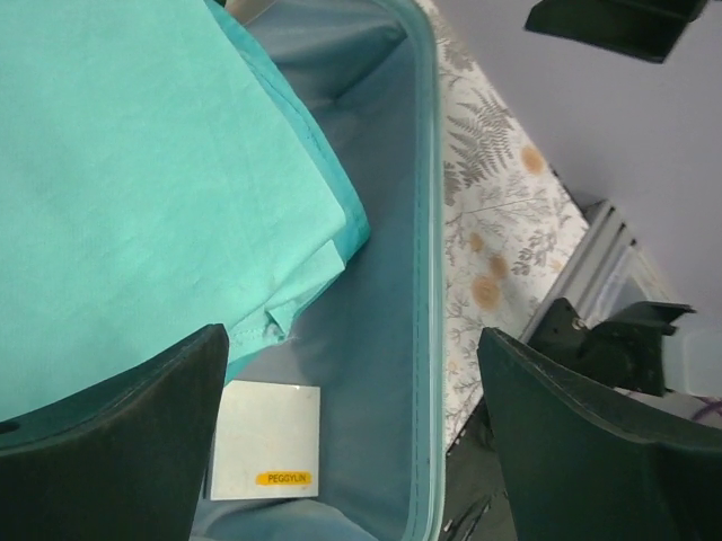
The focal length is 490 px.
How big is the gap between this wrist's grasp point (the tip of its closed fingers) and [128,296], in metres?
0.11

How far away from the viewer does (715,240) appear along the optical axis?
0.64 m

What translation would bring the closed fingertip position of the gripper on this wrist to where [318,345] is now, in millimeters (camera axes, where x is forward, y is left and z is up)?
(231, 31, -38)

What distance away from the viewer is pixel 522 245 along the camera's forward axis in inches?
22.39

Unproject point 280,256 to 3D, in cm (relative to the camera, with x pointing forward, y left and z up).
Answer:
(24.5, 4.1, 0.7)

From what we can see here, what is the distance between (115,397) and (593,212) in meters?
0.71

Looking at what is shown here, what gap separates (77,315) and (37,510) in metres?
0.15

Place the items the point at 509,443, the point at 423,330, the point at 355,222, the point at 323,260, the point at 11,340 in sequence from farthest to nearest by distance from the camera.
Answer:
the point at 355,222, the point at 423,330, the point at 323,260, the point at 11,340, the point at 509,443

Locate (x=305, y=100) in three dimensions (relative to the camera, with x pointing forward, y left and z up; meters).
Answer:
(0.441, 0.050, 0.154)

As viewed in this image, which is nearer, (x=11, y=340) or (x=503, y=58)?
(x=11, y=340)

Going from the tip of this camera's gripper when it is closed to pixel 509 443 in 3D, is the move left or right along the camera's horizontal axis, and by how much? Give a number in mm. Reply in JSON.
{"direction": "right", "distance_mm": 38}

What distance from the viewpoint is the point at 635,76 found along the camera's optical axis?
1.913 ft

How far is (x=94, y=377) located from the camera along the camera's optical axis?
0.640 feet

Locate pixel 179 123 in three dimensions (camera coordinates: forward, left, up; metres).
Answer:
(0.233, 0.087, 0.071)

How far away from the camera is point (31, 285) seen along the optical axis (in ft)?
0.62

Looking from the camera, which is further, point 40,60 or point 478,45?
point 478,45

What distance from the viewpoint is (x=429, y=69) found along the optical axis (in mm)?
378

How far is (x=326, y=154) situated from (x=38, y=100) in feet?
0.56

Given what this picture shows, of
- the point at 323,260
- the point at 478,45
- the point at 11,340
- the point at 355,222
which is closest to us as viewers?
the point at 11,340

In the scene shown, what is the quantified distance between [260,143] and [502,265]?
1.186 feet

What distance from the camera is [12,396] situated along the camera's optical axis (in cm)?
18.1

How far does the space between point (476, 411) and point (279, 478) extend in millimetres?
219

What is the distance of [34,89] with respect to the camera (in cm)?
19.7

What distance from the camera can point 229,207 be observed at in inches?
9.36

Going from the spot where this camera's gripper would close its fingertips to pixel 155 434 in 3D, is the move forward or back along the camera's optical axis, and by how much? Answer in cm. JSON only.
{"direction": "back", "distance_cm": 5.4}

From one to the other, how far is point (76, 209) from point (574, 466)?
20.3 cm

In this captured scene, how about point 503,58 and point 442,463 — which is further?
point 503,58
